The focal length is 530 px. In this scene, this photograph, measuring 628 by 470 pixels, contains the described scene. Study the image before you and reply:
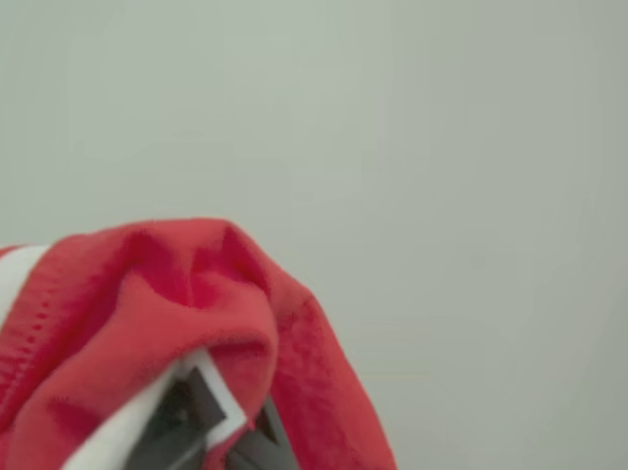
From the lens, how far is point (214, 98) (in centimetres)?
59.8

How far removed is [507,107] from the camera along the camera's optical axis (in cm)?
70.0

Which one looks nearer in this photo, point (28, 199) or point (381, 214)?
point (28, 199)

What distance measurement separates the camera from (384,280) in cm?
67.0

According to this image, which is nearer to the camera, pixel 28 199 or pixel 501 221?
pixel 28 199

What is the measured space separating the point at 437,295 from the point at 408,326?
5.3cm

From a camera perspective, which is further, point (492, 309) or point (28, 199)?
point (492, 309)

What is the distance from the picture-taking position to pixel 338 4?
63.7 cm

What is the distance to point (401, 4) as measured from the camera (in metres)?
0.66

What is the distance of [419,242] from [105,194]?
37.8 cm

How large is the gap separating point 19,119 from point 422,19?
459mm

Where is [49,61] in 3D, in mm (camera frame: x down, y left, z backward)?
(-180, 272, -534)

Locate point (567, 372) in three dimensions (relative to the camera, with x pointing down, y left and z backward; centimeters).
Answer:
(18.9, -34.0, -75.0)

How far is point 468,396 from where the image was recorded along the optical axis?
71.0cm

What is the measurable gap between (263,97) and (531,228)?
1.223 ft

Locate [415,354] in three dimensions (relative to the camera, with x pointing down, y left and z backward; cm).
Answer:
(15.4, -12.8, -68.7)

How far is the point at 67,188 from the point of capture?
543 millimetres

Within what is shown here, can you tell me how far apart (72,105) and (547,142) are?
22.04 inches

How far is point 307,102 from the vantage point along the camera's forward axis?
24.84 inches

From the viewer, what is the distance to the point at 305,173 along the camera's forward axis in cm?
63.4

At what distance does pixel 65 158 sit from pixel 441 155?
43.3 centimetres
